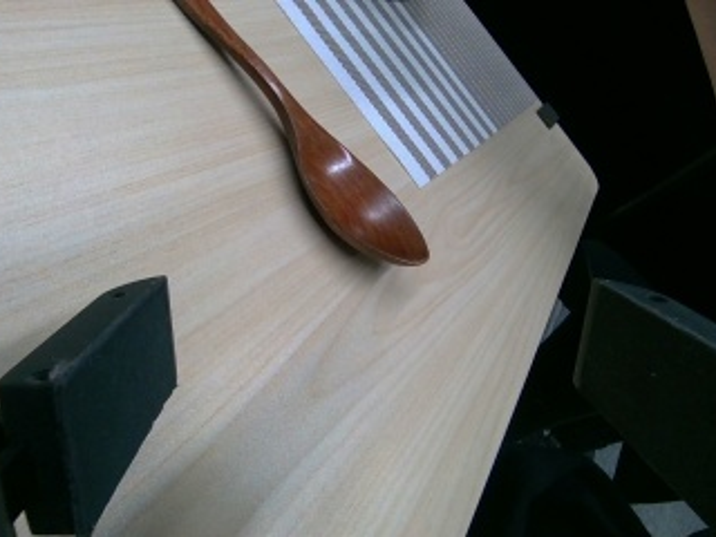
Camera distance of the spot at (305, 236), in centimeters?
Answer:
17.6 centimeters.
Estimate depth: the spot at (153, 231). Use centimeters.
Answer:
13.5 centimeters.
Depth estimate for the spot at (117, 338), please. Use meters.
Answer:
0.070 meters.
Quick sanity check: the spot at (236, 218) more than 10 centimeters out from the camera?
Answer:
Yes.
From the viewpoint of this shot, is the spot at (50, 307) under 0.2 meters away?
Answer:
Yes.
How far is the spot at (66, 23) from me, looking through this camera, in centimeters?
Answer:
14.9 centimeters.
